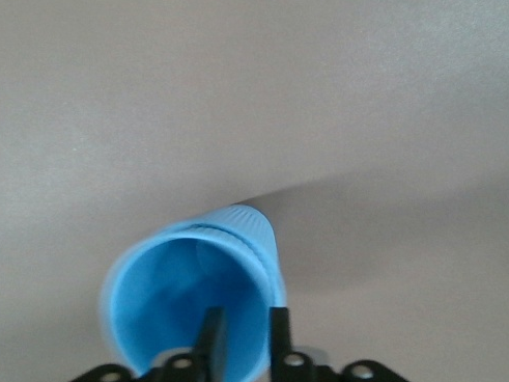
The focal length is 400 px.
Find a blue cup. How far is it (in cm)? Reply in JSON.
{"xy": [171, 302], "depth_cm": 22.1}
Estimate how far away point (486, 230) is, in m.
0.296
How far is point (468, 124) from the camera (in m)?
0.286
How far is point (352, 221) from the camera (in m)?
0.305
